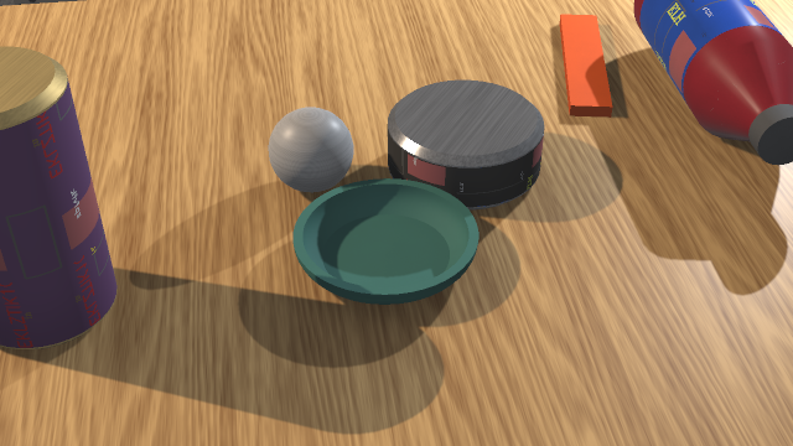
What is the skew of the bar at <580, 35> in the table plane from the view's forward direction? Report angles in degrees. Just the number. 5
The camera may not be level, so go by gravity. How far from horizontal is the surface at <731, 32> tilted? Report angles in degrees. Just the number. 21
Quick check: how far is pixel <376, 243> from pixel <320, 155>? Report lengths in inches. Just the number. 2.1
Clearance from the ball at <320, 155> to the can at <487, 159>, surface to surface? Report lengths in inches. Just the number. 0.8
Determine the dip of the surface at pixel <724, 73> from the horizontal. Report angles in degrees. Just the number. 57
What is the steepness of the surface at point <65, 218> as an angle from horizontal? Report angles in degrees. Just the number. 90
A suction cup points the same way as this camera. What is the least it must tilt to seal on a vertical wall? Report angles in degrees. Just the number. 38
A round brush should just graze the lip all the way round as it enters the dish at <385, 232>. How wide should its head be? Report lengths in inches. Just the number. 3.2
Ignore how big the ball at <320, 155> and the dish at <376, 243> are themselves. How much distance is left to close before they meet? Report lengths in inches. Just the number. 0.3
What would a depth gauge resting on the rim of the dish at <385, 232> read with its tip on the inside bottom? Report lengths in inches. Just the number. 0.5
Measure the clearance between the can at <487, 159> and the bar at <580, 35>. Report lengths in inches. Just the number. 1.8
